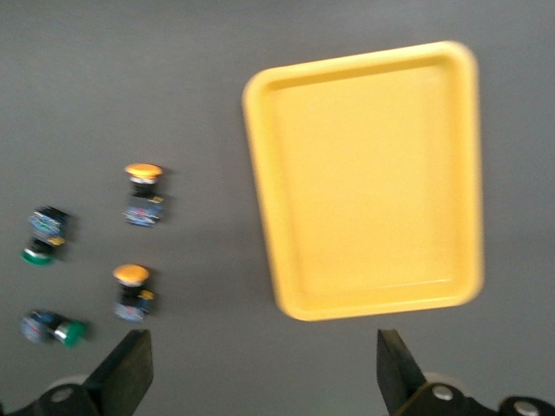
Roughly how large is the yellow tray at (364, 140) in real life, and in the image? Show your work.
Actual size: about 33.3 cm
Edges: (355, 56), (394, 312)
Size in pixels = sqrt((394 - 355)^2 + (312 - 56)^2) = 259 px
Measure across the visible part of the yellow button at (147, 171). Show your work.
Actual size: about 4.6 cm
Edges: (125, 171), (162, 171)
Size in pixels = 162 - 125 = 37 px
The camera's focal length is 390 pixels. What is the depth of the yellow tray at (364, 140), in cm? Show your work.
Distance from the camera = focal length * actual size / size in pixels = 390 * 33.3 / 259 = 50.1 cm
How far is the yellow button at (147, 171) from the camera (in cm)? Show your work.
Distance from the camera = focal length * actual size / size in pixels = 390 * 4.6 / 37 = 48.5 cm
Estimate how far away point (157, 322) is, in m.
0.586
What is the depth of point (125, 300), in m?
0.548
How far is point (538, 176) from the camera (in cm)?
48.7
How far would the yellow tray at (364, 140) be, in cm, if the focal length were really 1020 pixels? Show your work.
Distance from the camera = focal length * actual size / size in pixels = 1020 * 33.3 / 259 = 131.1 cm
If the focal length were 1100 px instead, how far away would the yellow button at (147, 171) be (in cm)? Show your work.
Distance from the camera = focal length * actual size / size in pixels = 1100 * 4.6 / 37 = 136.8 cm
